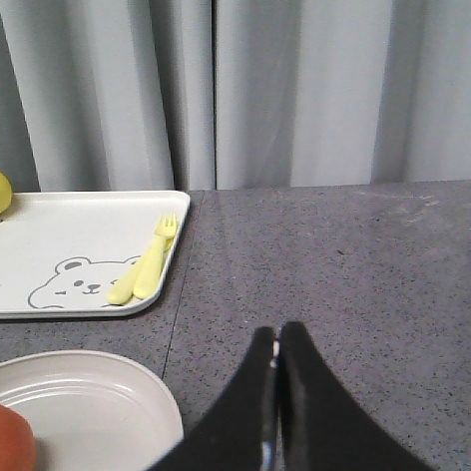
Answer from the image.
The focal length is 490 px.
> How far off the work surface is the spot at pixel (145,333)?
0.000m.
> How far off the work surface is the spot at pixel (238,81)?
0.152m.
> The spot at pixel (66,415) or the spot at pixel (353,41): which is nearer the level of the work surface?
The spot at pixel (66,415).
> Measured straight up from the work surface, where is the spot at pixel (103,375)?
0.016m.
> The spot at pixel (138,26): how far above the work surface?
0.220m.
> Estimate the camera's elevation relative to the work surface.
0.285m.
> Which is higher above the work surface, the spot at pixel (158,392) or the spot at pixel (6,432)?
The spot at pixel (6,432).
